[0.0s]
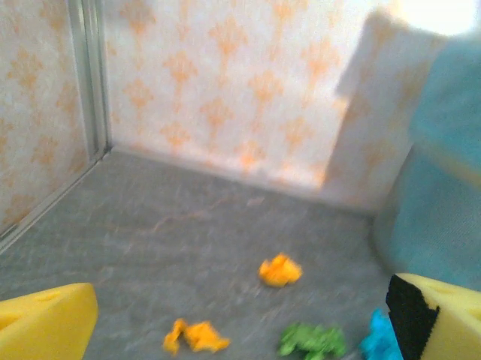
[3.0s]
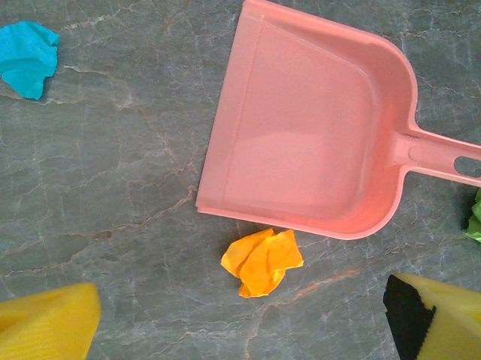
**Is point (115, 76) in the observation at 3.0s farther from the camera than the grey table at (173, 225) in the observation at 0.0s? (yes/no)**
no

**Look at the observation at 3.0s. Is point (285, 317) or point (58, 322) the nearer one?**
point (58, 322)

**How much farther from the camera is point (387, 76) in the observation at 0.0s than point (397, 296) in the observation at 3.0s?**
13.9 in

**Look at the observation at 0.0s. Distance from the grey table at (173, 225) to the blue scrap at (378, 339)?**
11.2 in

